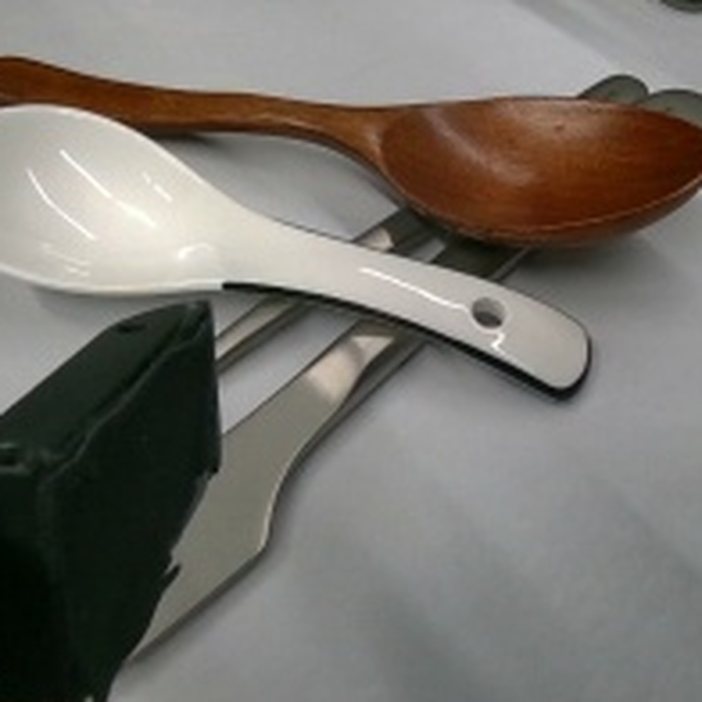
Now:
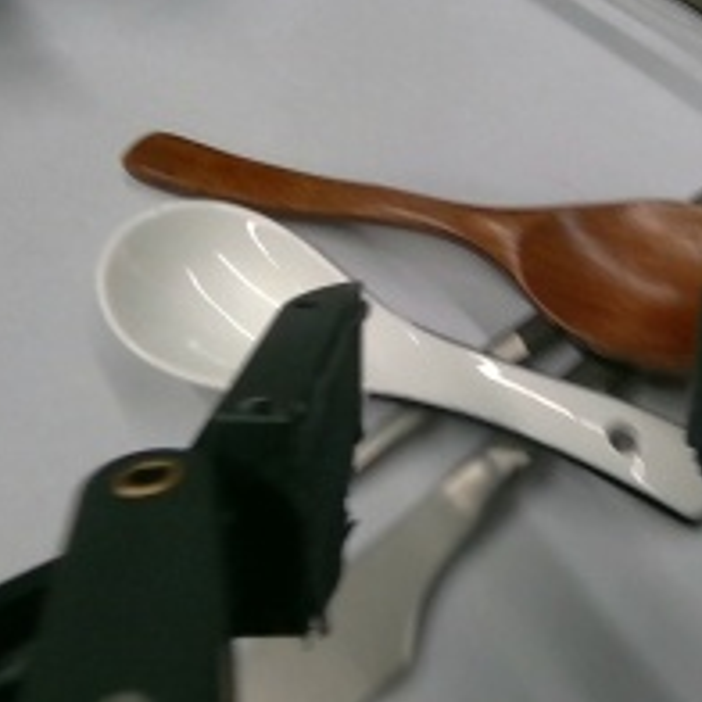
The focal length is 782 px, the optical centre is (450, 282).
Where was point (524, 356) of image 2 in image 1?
[390, 244]
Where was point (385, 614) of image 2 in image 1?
[240, 501]
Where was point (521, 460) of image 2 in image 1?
[387, 340]
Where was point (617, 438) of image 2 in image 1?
[483, 314]
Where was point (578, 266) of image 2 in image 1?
[442, 154]
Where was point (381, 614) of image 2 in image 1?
[236, 501]
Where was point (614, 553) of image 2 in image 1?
[482, 431]
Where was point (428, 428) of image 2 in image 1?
[291, 324]
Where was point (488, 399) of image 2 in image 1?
[353, 285]
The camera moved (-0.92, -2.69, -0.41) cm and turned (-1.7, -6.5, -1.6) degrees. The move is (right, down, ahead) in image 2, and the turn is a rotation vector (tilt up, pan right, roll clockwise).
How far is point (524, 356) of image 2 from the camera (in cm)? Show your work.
Match in image 1: (390, 244)
Lens distortion: small
Corrected for the turn = (390, 244) rotated by (1.7, 6.5, 1.6) degrees = (480, 220)
Shift in y = 220 - 356 = -136 px
Pixels from centre = 220 - 282 = -62 px
Depth = (focal length * move down - pixels from centre * move ahead) / shift = (782 * (-2.69) - (-62) * (-0.41)) / (-136) = (-2103.58 - 25.42) / (-136) = -2129 / (-136) = 15.7 cm
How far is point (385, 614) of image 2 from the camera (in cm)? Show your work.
Match in image 1: (240, 501)
Lens distortion: small
Corrected for the turn = (240, 501) rotated by (1.7, 6.5, 1.6) degrees = (328, 467)
Shift in y = 467 - 614 = -147 px
Pixels from centre = 467 - 282 = 185 px
Depth = (focal length * move down - pixels from centre * move ahead) / shift = (782 * (-2.69) - 185 * (-0.41)) / (-147) = (-2103.58 - (-75.85)) / (-147) = -2027.73 / (-147) = 13.8 cm
